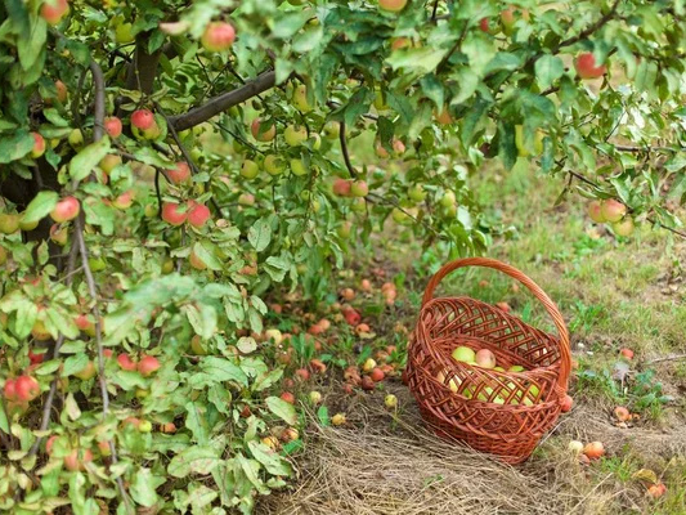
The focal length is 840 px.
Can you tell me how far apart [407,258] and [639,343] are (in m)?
1.19

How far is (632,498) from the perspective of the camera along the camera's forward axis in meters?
2.38

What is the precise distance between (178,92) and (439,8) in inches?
32.7

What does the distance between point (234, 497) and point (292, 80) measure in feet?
3.71

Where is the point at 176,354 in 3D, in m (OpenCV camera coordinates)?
(-0.37, 0.22, 1.90)

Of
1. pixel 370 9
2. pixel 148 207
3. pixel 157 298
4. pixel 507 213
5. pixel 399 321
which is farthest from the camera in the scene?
pixel 507 213

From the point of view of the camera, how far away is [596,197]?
230 cm

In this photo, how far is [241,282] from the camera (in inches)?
85.7

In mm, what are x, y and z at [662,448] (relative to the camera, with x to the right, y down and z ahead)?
(967, 579, 2552)

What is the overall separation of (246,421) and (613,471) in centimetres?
108

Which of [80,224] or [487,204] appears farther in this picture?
[487,204]

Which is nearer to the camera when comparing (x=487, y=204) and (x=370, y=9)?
(x=370, y=9)

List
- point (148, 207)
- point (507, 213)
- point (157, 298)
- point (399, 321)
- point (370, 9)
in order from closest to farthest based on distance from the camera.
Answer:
point (157, 298) < point (370, 9) < point (148, 207) < point (399, 321) < point (507, 213)

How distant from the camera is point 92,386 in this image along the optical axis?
7.12ft

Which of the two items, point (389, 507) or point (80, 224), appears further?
point (389, 507)

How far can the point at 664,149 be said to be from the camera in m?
2.23

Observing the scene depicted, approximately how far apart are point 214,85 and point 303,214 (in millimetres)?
489

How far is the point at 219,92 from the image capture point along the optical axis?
8.66 ft

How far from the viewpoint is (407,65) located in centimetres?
165

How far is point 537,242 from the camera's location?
152 inches

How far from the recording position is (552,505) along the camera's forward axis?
2.35m

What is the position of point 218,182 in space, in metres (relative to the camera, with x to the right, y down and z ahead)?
(-0.39, -0.24, 2.65)

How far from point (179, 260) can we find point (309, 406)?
0.82m
